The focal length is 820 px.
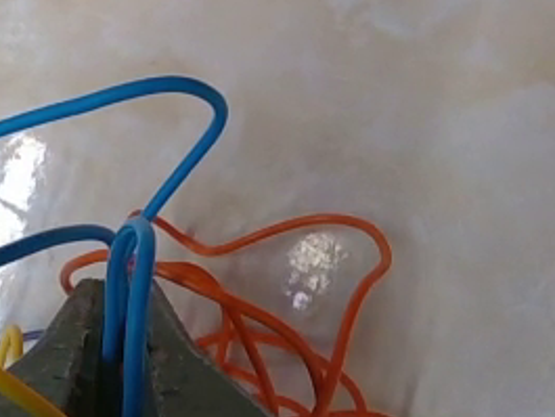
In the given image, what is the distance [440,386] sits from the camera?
0.541 ft

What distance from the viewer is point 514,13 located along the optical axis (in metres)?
0.169

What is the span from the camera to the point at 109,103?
183 millimetres

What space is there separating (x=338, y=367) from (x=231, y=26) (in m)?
0.075

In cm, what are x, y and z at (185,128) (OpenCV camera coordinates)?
(-2.0, -1.7, 17.9)

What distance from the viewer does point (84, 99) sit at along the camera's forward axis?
0.603 ft

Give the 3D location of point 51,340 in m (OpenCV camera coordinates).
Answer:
(-0.030, 0.018, 0.108)

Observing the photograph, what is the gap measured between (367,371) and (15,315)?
7.8 cm

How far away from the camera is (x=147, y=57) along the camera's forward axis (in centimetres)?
18.2

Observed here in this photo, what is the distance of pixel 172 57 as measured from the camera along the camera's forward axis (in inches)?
7.13

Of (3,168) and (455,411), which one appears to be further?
(3,168)

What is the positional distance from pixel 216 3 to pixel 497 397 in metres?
0.099

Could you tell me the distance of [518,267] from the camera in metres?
0.165

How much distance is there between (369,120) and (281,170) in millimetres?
21

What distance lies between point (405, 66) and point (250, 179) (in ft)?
0.128

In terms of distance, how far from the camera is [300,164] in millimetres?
174

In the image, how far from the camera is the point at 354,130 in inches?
6.80

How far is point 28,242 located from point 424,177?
85mm

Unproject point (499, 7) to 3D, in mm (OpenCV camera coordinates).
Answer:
(43, -40, 170)
